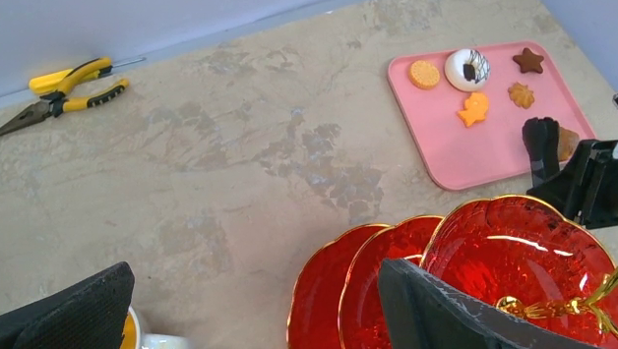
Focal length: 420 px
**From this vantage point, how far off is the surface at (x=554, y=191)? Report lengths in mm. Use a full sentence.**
The depth of the surface at (x=554, y=191) is 520 mm.

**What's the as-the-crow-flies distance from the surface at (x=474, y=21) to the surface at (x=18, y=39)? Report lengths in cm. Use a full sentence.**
A string stretched from the surface at (x=474, y=21) to the surface at (x=18, y=39) would measure 67.8 cm.

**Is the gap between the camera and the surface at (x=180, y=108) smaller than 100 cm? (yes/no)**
Yes

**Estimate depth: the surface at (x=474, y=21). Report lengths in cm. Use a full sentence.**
From the lens, the surface at (x=474, y=21) is about 74.4 cm away.

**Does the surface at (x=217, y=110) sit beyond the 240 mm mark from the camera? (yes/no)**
Yes

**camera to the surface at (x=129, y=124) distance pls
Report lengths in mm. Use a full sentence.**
The surface at (x=129, y=124) is at a depth of 517 mm.

